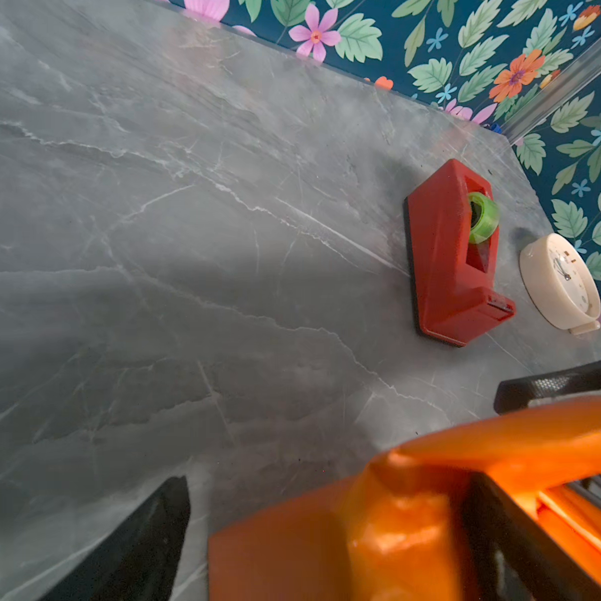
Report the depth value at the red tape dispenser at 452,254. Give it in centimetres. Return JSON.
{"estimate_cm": 29.2}
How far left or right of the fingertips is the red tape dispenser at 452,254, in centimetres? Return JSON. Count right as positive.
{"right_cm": 10.9}
